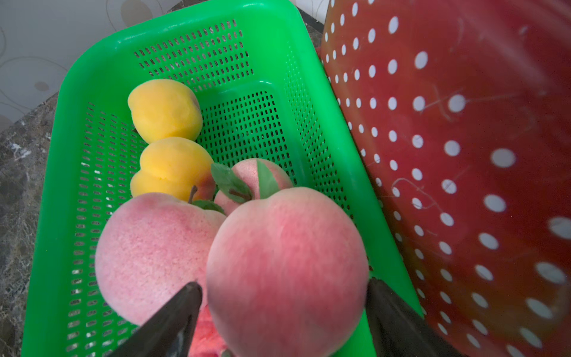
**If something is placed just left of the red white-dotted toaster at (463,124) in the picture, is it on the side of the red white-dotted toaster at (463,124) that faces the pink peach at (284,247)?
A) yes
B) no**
A

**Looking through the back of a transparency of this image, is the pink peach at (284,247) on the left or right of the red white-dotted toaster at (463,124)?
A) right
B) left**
A

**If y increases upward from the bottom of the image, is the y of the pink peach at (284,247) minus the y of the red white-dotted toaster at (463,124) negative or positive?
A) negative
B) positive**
A

